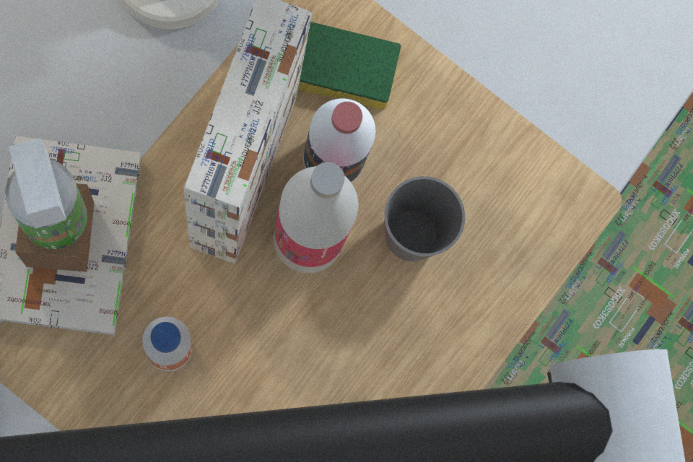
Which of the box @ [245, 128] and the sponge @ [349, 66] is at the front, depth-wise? The box, by the look of it.
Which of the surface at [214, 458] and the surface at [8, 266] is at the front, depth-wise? The surface at [214, 458], by the look of it.
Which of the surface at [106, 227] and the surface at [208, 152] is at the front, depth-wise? The surface at [208, 152], by the look of it.
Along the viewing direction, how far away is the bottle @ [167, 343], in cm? Its depth is about 151cm.
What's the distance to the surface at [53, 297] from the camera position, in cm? About 160cm.
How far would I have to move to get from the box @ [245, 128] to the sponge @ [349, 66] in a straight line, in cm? The distance is about 32cm.
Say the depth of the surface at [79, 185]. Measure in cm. That's 153cm.
